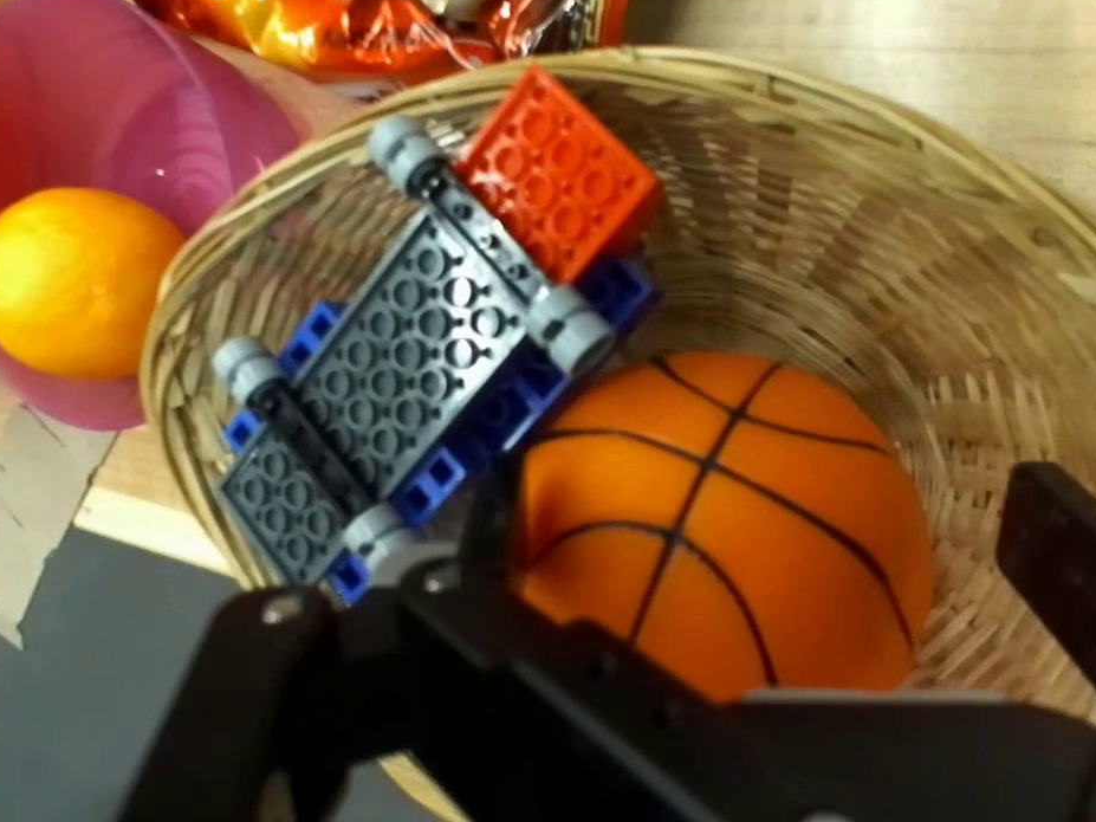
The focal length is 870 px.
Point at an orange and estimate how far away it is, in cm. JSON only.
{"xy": [76, 283], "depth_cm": 22.7}
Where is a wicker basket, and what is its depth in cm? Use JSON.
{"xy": [1036, 206], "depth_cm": 13.1}
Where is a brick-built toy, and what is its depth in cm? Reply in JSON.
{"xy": [419, 349], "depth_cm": 15.7}
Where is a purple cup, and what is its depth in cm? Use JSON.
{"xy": [108, 99], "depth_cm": 25.7}
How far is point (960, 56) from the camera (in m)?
0.189
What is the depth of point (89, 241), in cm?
22.9
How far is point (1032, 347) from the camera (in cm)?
16.3
